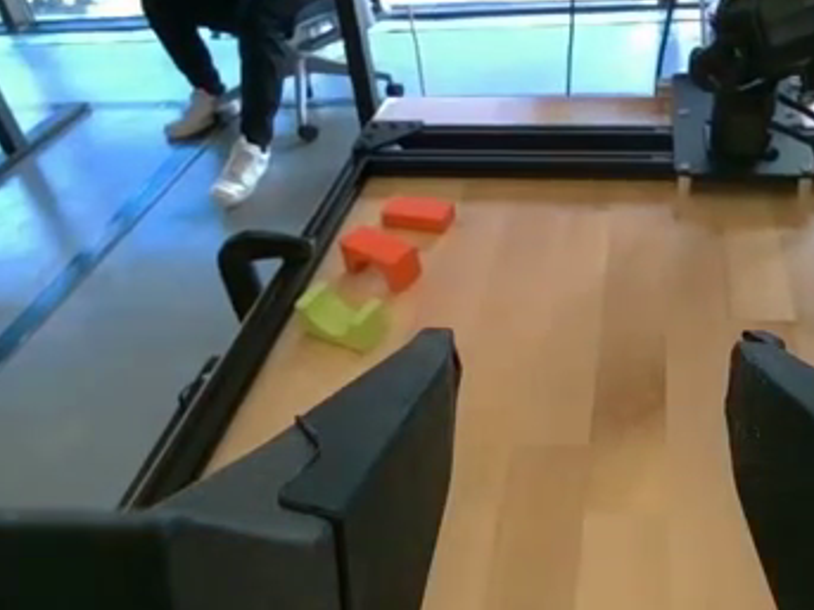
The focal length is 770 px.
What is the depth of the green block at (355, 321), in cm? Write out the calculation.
Real span: about 7.2 cm
Edges: (297, 304), (388, 331)
Span in the image = sqrt((388 - 297)^2 + (331 - 304)^2) = 95 px
Depth = focal length * real span / span in the image = 770 * 7.2 / 95 = 58.4 cm
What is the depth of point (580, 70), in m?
2.770
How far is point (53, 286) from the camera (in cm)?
207.9
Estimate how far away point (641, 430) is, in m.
0.490
